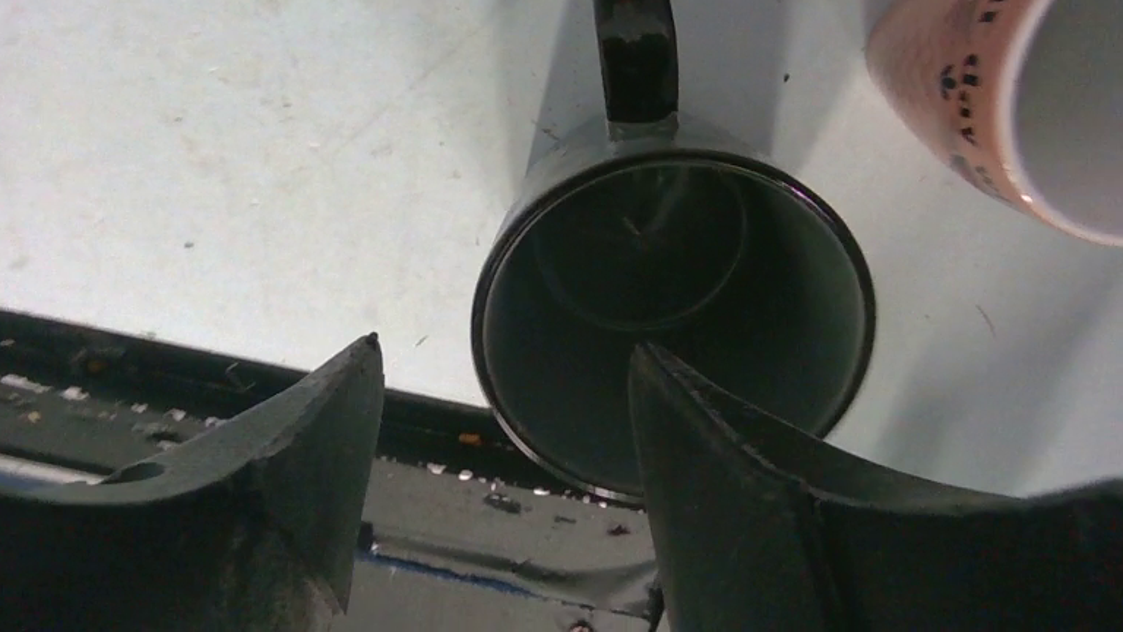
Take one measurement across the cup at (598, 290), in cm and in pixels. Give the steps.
Actual size ≈ 8.0 cm
Edge pixels: (480, 378), (768, 165)
Size in the image = √((768 - 480)² + (378 - 165)²) = 358 px
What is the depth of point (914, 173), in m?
0.206
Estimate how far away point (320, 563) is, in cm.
10.0
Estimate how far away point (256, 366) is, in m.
0.268
